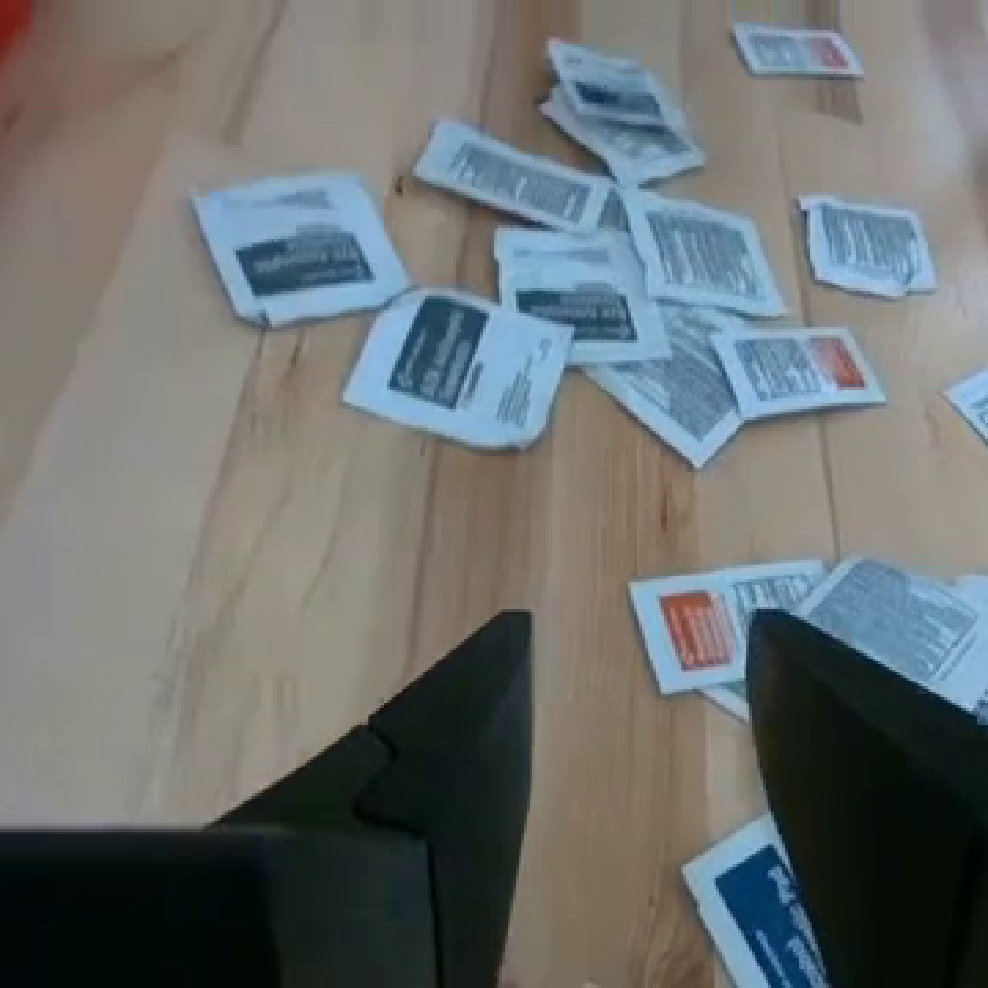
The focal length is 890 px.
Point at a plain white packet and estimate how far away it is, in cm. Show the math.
Position in the image: (459, 371)
Opposite edges: (368, 337), (553, 399)
Size in pixels = sqrt((553 - 368)^2 + (399 - 337)^2) = 195 px
Physical size ≈ 5.7 cm
Distance = focal length * physical size / size in pixels = 890 * 5.7 / 195 = 26.0 cm
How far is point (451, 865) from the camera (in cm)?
6.3
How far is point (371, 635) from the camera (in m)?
0.216
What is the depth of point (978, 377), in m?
0.321
